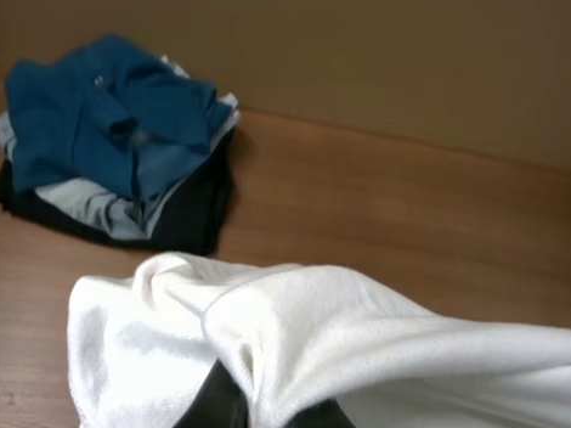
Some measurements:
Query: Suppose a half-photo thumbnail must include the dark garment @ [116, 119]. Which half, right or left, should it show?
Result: left
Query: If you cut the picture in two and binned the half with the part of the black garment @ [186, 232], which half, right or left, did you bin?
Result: left
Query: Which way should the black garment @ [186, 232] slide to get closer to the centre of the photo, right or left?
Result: right
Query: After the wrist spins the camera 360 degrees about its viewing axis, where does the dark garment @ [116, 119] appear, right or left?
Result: left
